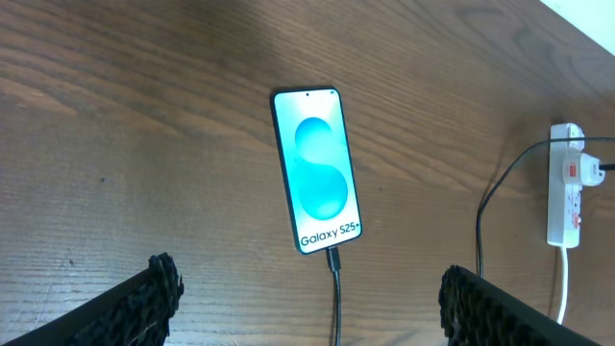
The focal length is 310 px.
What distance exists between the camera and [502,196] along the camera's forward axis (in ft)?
1.53

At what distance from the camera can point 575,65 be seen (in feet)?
1.94

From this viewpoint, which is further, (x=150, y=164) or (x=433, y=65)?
(x=433, y=65)

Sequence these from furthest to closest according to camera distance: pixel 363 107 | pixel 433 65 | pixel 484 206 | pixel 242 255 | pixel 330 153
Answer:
1. pixel 484 206
2. pixel 433 65
3. pixel 363 107
4. pixel 330 153
5. pixel 242 255

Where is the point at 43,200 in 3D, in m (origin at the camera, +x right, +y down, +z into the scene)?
(-0.187, 0.019, 0.216)

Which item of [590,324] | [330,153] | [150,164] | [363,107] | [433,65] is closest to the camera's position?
[150,164]

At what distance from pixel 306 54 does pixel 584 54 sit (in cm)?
63.2

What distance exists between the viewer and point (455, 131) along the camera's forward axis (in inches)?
16.57

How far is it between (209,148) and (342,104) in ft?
0.48

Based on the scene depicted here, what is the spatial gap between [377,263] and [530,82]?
422 millimetres

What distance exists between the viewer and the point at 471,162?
434 millimetres

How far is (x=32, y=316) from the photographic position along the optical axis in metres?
0.21

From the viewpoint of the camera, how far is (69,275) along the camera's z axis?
0.22m

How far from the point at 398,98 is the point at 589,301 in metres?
0.58

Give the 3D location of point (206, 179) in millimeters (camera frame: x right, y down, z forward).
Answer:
(-89, 5, 268)

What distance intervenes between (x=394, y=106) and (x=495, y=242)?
0.26m

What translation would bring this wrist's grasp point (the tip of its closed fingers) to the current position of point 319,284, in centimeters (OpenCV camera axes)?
(1.0, 7.9, 22.2)

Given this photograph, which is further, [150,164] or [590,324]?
[590,324]

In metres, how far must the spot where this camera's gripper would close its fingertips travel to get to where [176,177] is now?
0.20

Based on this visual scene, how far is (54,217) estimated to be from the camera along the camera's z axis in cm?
21.9

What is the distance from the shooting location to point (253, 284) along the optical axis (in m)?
0.28

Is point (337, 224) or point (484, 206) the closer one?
point (337, 224)

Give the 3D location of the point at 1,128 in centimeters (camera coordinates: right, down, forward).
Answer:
(-20.7, -3.0, 20.7)

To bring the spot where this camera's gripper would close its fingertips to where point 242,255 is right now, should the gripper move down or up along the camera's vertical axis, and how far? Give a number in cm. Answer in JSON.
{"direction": "down", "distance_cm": 4.0}

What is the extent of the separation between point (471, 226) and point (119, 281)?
41.7 centimetres

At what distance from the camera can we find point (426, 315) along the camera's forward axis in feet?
1.26

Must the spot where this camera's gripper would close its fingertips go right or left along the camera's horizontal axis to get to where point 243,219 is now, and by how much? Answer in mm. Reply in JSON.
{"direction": "left", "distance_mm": 59}
